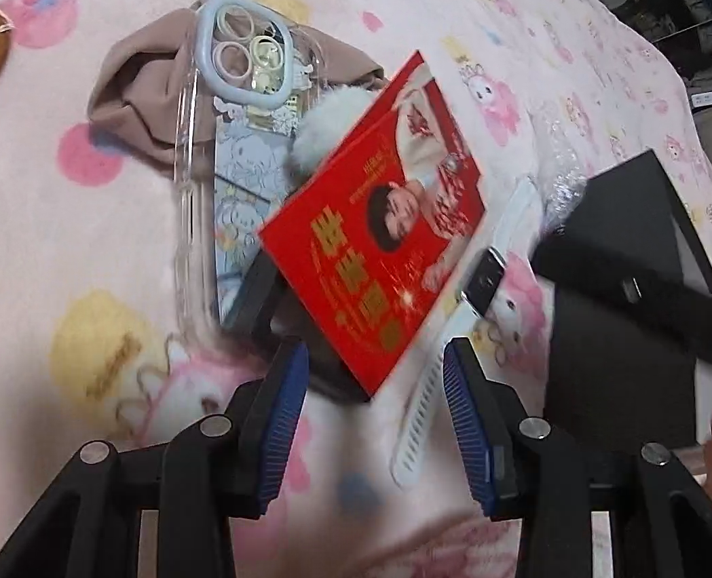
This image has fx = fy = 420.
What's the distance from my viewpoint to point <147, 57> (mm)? approx. 126 mm
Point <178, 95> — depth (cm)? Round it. approx. 13 cm
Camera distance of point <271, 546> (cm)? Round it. approx. 13 cm
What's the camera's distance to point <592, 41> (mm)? approx. 646 mm
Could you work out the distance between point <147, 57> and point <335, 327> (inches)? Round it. approx. 5 in
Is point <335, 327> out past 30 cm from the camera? no
